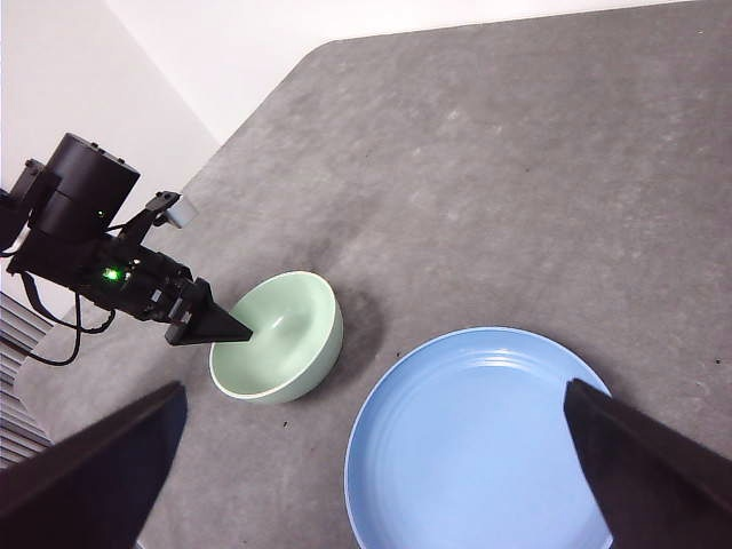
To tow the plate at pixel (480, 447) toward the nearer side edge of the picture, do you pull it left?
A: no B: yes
A: no
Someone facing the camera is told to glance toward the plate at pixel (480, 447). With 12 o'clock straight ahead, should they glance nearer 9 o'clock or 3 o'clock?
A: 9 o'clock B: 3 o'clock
A: 9 o'clock
